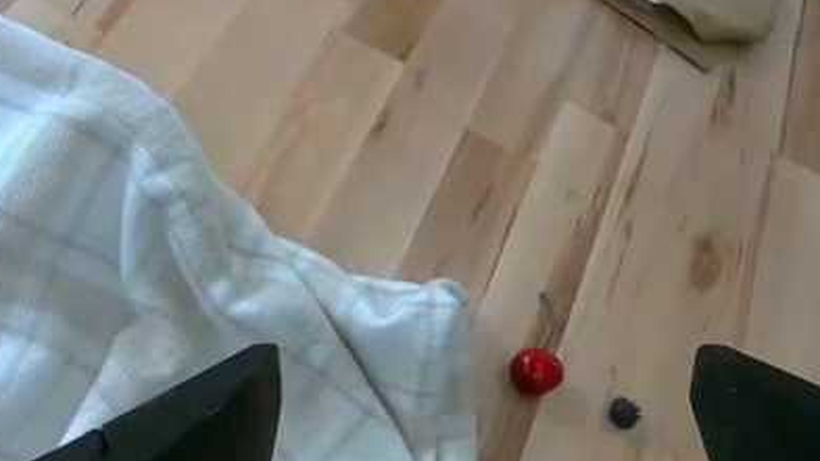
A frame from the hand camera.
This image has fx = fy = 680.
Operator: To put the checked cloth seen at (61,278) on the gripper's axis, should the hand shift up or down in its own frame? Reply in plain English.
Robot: In the gripper's own frame, the vertical direction toward the checked cloth seen at (61,278) is down.
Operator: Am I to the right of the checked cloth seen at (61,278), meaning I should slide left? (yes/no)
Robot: yes
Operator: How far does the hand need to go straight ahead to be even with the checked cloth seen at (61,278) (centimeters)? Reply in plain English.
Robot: In the pointing direction, the distance still to close between the jaws and the checked cloth seen at (61,278) is 12.7 cm.
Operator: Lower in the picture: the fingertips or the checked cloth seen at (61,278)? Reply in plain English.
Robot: The fingertips are lower in the picture.
